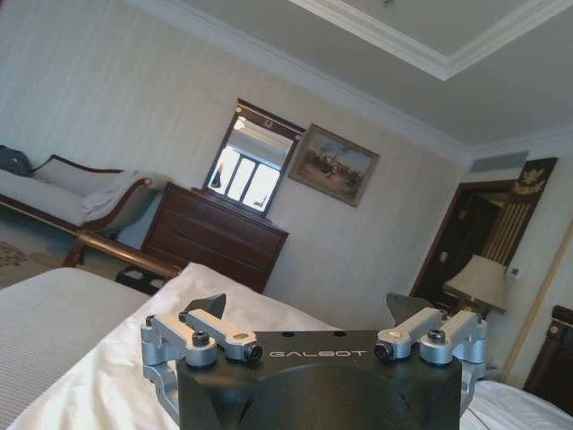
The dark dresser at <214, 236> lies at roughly 3.16 m from the camera.
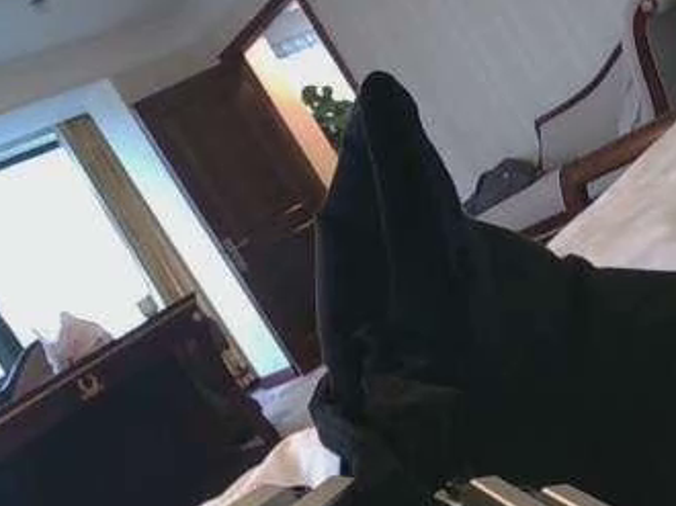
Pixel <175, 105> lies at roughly 5.14 m from the camera.
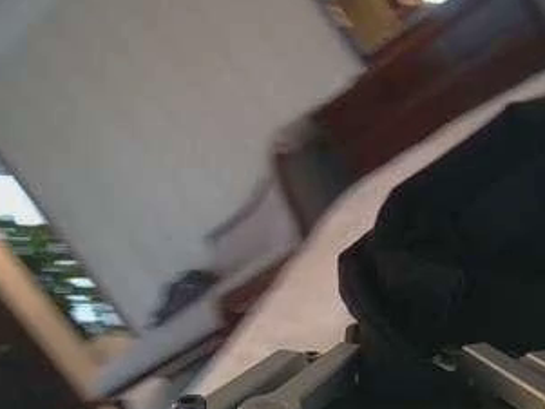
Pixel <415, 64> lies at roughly 3.11 m from the camera.
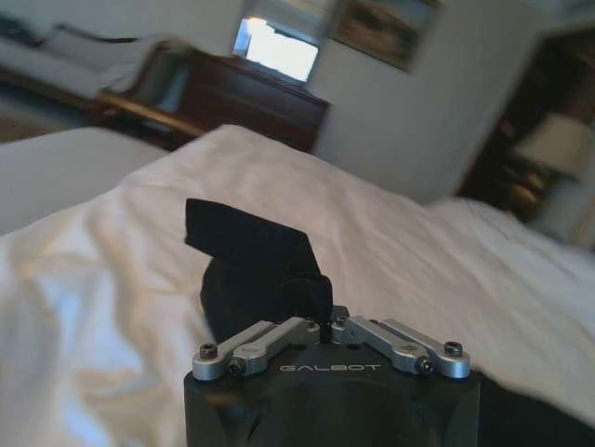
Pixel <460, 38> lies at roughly 3.24 m from the camera.
